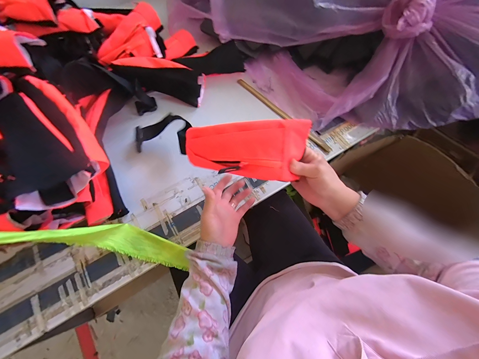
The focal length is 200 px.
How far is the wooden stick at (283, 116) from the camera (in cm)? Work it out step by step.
Endpoints: (239, 79), (330, 151)
Real size: about 33.4 cm
Size in pixels = sqrt((330 - 239)^2 + (151 - 79)^2) = 116 px
Distance from the camera = focal length * real size / size in pixels = 200 * 33.4 / 116 = 57.6 cm
